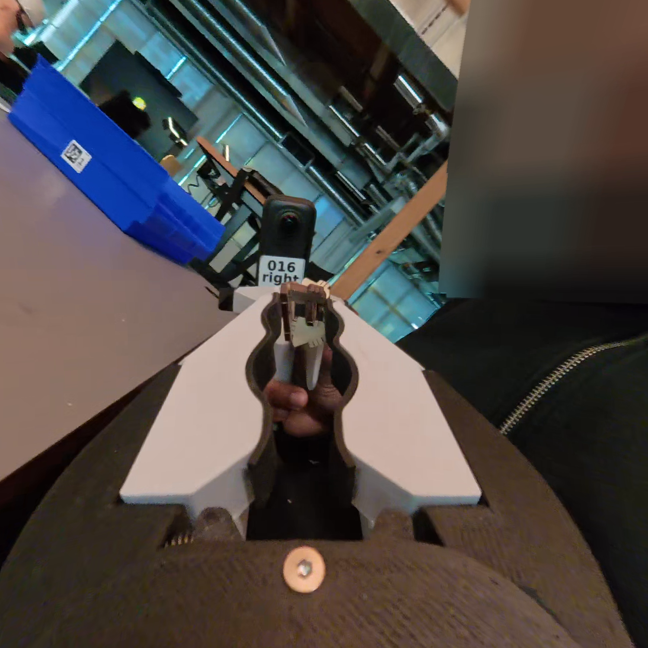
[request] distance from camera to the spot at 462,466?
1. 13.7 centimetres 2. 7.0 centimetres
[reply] 2
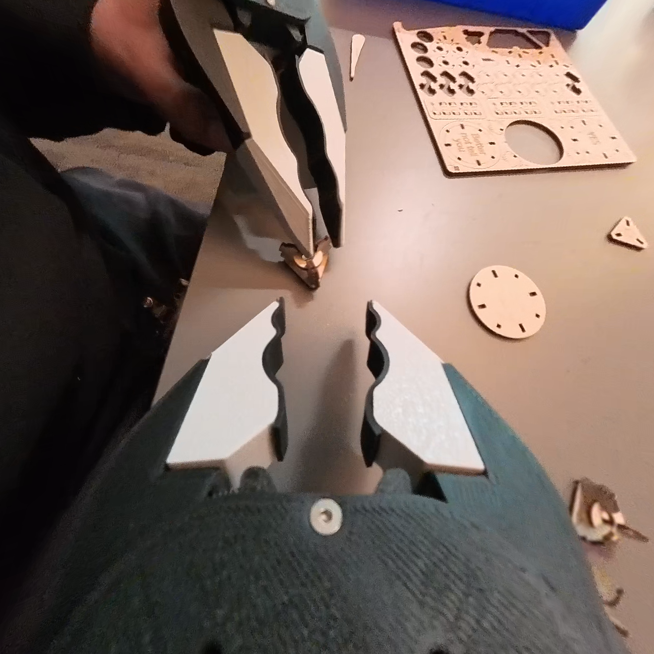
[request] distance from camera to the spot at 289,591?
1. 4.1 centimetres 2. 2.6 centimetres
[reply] 1
